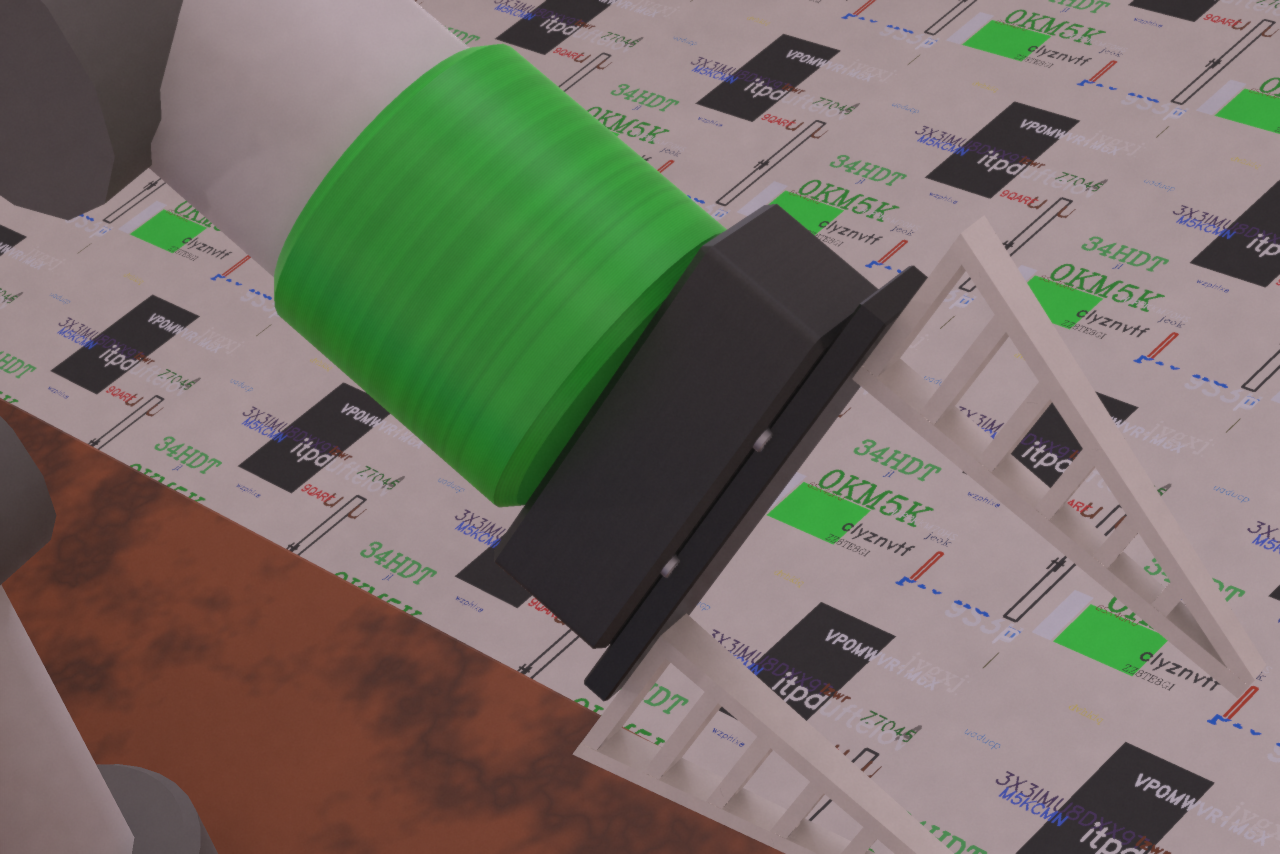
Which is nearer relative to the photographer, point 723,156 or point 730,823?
point 730,823

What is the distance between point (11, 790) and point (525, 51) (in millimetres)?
1738

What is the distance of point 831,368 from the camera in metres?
0.538

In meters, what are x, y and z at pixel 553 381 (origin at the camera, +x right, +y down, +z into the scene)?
(-0.015, -0.008, 0.542)

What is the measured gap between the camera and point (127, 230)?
253.3cm

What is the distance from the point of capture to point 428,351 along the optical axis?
21.66 inches

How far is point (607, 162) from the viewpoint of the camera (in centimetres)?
55.8

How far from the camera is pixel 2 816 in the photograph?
903mm

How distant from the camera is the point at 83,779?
0.923 metres

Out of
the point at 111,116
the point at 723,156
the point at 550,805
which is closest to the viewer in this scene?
the point at 111,116

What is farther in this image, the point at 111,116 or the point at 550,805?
the point at 550,805

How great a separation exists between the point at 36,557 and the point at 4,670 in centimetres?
25.9

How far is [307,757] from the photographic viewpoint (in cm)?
101.7

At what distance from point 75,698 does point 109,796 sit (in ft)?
0.448

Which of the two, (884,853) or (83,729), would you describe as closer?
(83,729)

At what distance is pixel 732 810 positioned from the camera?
0.591 meters

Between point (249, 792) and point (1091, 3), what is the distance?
1546 millimetres

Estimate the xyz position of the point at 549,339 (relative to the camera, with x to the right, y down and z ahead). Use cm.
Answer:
(-1.6, -1.5, 54.2)

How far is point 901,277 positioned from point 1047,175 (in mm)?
1730

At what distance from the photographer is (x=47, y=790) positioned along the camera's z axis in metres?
0.909

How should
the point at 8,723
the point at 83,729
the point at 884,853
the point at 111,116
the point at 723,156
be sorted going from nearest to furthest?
the point at 111,116 → the point at 8,723 → the point at 83,729 → the point at 884,853 → the point at 723,156

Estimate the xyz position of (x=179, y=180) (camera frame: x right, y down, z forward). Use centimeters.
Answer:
(-8.6, -4.6, 57.7)

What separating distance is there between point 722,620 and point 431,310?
1430mm
